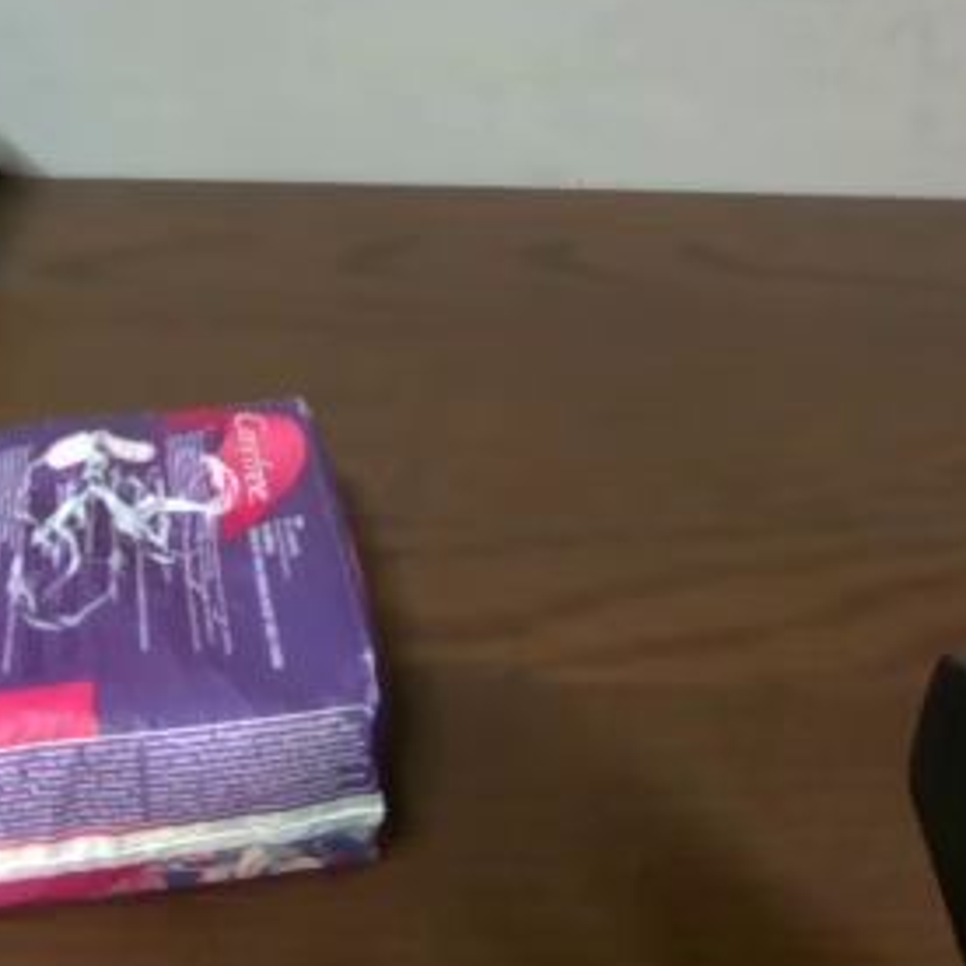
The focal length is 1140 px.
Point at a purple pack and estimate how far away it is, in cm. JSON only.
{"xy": [106, 743], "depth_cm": 22.2}
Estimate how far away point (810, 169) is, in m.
0.589
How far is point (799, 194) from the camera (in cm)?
59.2
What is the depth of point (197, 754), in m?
0.227
